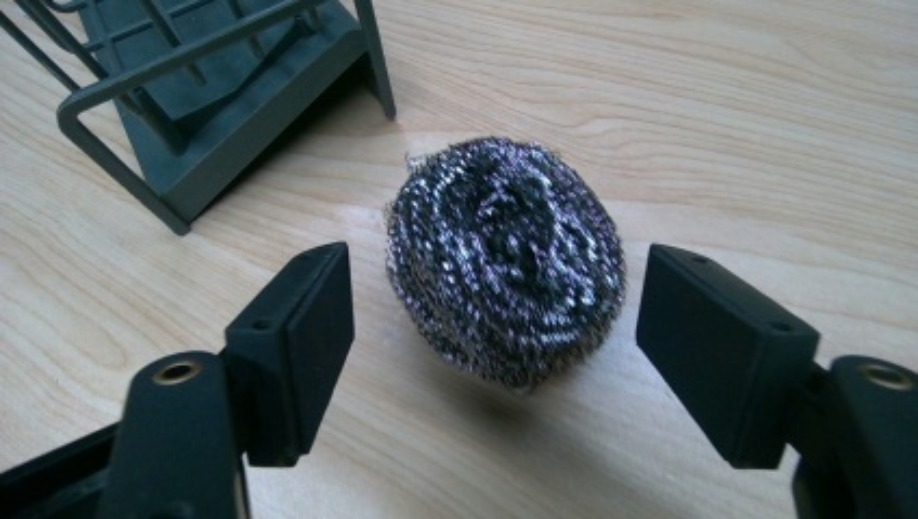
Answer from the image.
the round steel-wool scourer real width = 5.8 cm
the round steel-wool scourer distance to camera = 10.9 cm
